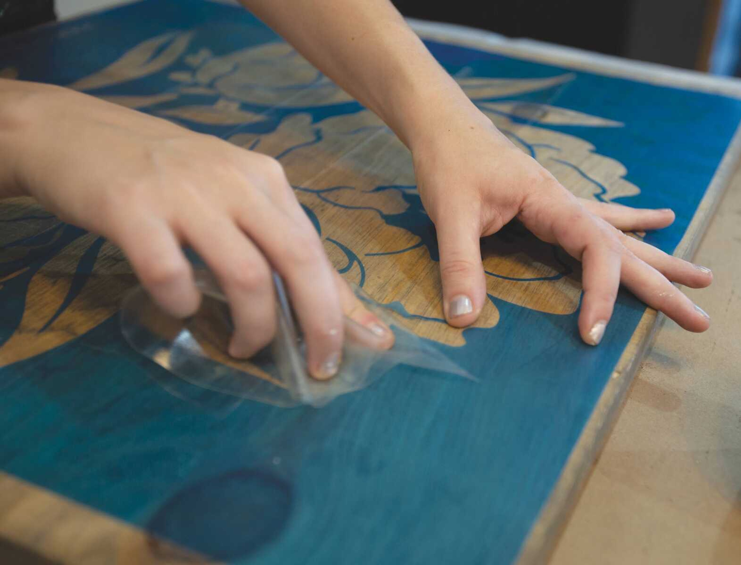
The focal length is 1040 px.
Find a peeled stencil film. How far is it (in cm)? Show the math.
Pixel: (275, 359)
Opposite edges: (124, 335), (470, 377)
Size in pixels = √((470 - 124)² + (377 - 335)²) = 349 px
Actual size ≈ 19.0 cm
Depth = focal length · actual size / size in pixels = 1040 · 19.0 / 349 = 56.6 cm
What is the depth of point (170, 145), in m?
0.546
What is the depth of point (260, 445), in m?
0.532
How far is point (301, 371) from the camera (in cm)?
56.0
